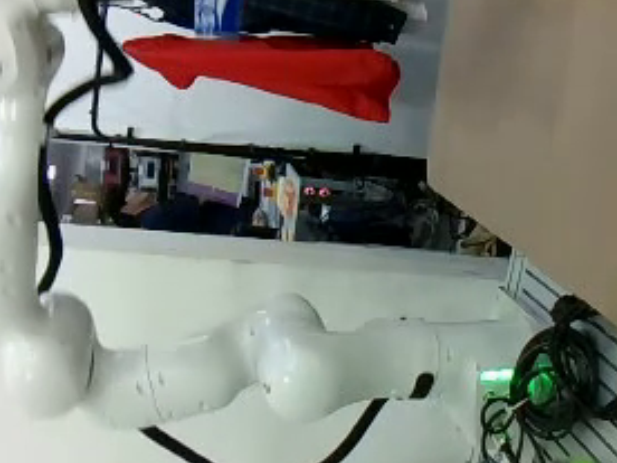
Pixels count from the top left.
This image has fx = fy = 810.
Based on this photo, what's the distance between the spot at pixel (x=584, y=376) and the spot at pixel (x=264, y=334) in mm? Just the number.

418

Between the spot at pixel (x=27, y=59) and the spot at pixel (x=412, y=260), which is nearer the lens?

spot at pixel (x=27, y=59)

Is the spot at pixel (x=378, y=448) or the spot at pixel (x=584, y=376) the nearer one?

spot at pixel (x=584, y=376)

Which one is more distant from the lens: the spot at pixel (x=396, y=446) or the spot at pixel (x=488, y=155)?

spot at pixel (x=396, y=446)

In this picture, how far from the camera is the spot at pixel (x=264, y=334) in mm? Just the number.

1038

